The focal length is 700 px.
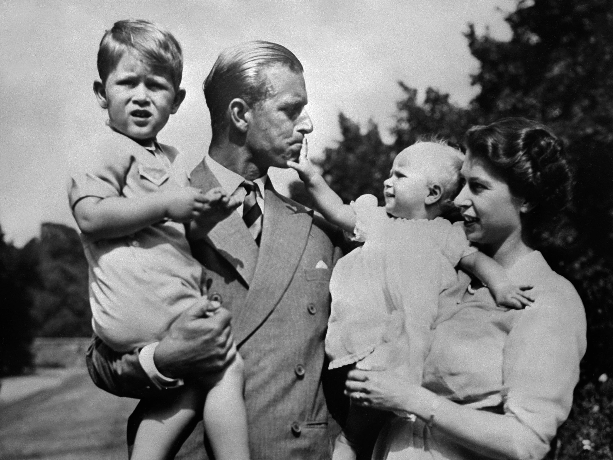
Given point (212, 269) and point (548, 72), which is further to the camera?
point (548, 72)

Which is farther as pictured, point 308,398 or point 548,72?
point 548,72

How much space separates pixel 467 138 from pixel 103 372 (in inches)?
65.1

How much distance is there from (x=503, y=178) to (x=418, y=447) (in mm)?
1043

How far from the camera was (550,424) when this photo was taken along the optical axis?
7.83ft

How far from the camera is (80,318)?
19.9m

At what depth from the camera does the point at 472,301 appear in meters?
2.64

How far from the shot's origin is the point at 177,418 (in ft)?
8.30

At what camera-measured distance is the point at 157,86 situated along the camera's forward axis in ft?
8.74

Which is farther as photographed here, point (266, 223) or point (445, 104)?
point (445, 104)

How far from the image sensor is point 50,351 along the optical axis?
17.2 metres

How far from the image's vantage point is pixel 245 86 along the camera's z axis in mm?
2886

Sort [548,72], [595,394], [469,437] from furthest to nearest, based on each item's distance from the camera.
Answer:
[548,72], [595,394], [469,437]

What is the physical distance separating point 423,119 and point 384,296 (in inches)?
272

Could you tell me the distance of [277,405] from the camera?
264 cm

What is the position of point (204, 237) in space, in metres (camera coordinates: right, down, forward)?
(-0.39, 0.03, 2.71)

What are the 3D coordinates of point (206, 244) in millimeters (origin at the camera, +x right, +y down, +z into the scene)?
(-388, 57, 2724)

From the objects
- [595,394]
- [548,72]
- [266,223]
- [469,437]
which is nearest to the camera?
[469,437]

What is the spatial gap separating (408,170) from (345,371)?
2.82 feet

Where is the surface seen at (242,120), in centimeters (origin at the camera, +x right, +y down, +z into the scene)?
(-26, -45, 290)

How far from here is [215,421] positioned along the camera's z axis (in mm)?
2502

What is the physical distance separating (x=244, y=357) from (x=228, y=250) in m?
0.42

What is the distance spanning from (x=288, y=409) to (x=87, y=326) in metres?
19.3
